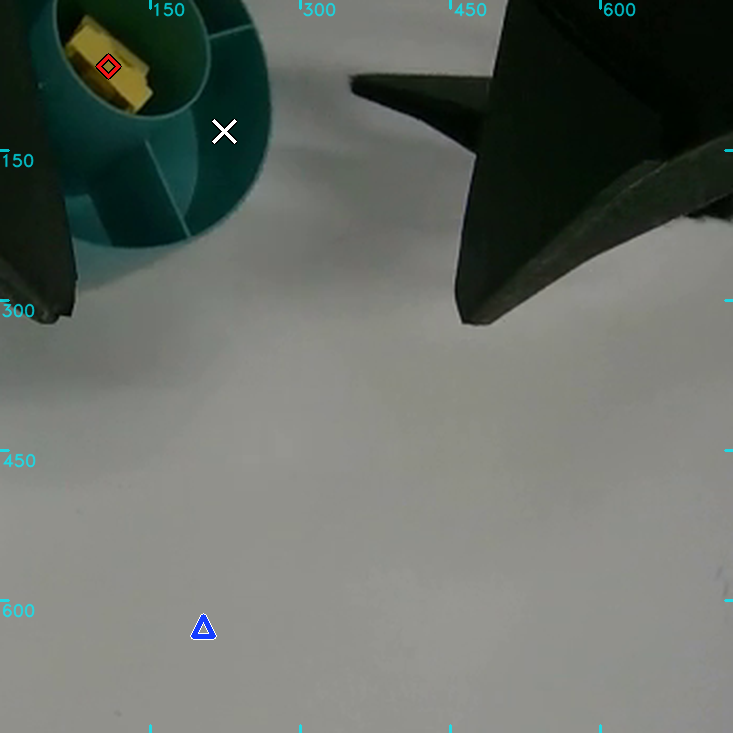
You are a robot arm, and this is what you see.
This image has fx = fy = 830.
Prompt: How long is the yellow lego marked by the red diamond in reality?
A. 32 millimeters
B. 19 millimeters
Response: A

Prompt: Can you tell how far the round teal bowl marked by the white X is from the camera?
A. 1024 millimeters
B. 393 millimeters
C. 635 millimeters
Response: B

